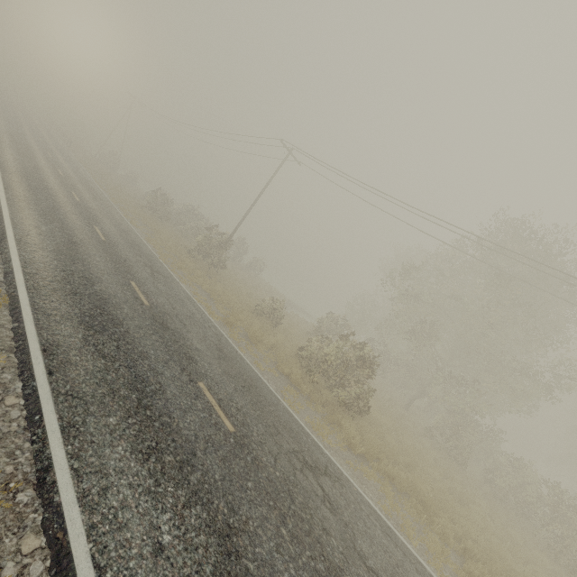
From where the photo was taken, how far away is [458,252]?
20766mm

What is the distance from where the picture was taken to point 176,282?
1534 centimetres

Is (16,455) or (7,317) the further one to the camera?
(7,317)

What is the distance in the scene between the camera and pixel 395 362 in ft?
80.6

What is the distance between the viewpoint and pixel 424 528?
9.18 m

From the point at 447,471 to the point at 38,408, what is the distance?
58.6 ft

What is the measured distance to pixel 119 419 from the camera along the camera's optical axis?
5.52 meters

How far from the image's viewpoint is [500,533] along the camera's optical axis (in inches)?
484

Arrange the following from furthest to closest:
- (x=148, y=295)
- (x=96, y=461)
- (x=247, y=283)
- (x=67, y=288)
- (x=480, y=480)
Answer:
1. (x=247, y=283)
2. (x=480, y=480)
3. (x=148, y=295)
4. (x=67, y=288)
5. (x=96, y=461)

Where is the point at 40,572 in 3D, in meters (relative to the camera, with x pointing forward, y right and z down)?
(3.29, -2.83, 3.24)

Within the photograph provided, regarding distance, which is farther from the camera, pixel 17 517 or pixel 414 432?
pixel 414 432

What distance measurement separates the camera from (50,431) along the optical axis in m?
4.61

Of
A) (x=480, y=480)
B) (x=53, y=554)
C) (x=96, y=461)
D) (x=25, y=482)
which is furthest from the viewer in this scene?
(x=480, y=480)

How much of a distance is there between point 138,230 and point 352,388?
1867 cm

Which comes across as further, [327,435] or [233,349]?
[233,349]

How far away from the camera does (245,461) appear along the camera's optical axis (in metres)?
6.52

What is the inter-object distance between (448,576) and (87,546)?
9.28 meters

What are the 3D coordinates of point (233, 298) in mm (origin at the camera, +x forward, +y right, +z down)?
(19438, -3736, 699)

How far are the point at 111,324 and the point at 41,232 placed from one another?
573cm

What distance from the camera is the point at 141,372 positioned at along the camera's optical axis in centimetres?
704

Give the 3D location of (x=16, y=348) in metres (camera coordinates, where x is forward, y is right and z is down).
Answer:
(5.73, -5.40, 1.19)
